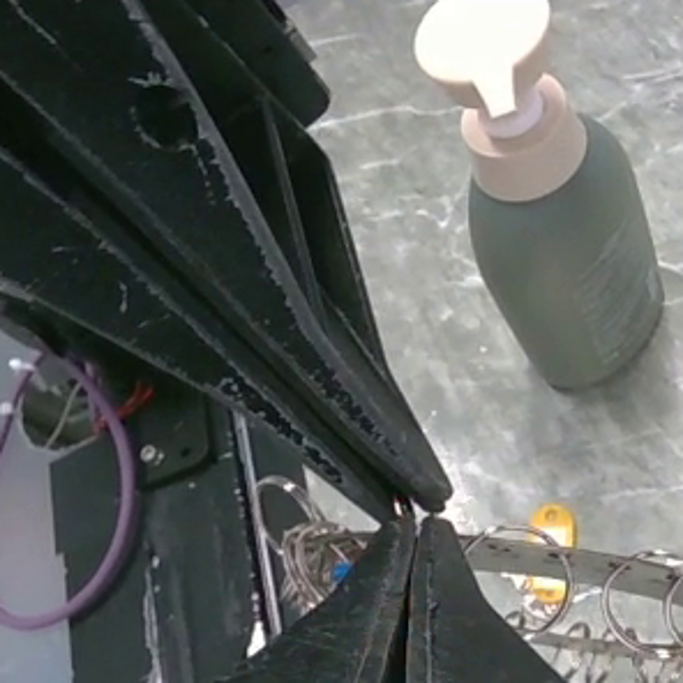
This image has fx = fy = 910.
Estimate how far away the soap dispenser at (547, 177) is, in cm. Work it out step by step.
Physical size ~ 6.9 cm
Opposite edges: (470, 201), (625, 155)
Size in the image = sqrt((625 - 470)**2 + (201 - 155)**2) = 162 px
Distance = focal length * physical size / size in the image = 910 * 6.9 / 162 = 38.8 cm
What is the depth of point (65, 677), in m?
0.502
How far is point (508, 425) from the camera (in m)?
0.477
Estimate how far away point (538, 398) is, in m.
0.478
